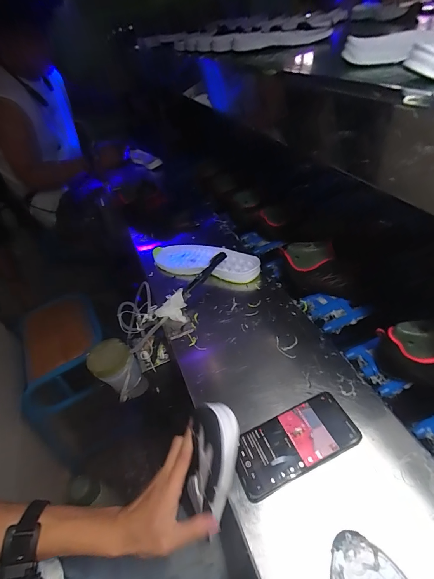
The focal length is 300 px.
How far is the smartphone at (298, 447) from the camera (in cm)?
38.4
